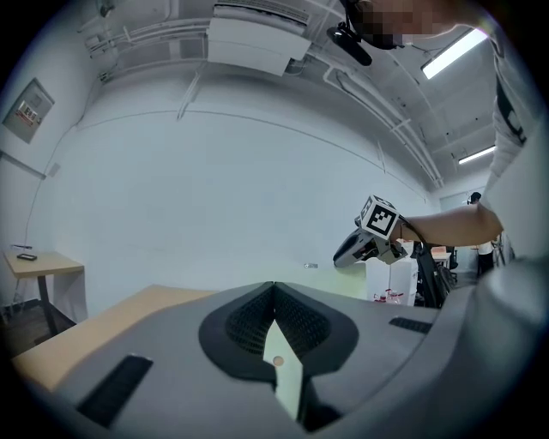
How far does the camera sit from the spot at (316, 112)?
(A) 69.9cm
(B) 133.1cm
B
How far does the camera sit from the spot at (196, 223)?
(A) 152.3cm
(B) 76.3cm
B
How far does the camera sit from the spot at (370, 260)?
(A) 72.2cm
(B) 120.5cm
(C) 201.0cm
B
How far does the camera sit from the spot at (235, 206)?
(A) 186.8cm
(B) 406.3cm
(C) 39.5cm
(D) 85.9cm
D
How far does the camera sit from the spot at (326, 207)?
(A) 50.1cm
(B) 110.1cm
B
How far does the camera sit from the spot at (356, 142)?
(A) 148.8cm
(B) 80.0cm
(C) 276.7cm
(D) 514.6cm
A
